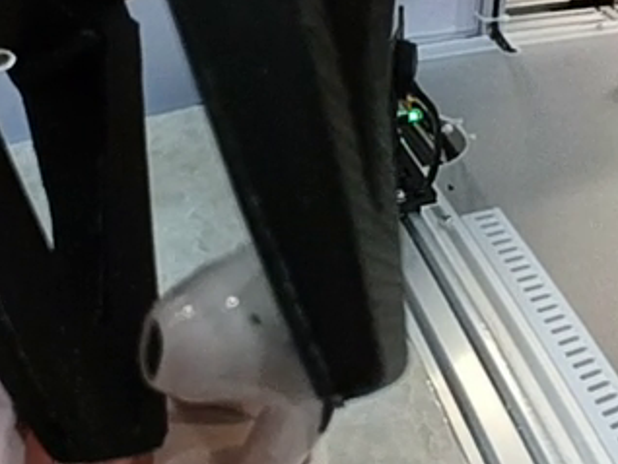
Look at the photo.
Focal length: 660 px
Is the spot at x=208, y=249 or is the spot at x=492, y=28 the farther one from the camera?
The spot at x=492, y=28
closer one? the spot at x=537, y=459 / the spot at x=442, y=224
The spot at x=537, y=459
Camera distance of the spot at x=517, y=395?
0.425 m
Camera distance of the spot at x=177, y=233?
0.560 m
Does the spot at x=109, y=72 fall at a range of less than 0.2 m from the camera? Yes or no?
Yes
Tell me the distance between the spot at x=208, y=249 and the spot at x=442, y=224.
0.197 m
